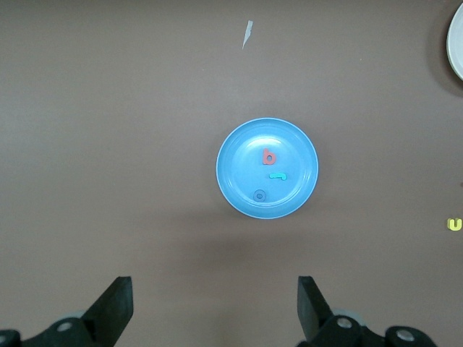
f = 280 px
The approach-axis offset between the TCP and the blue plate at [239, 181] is 0.406 metres.
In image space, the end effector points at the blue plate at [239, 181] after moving up.
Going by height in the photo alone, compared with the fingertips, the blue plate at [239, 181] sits higher.
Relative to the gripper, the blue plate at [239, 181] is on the right.
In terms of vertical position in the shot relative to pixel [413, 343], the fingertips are further up.
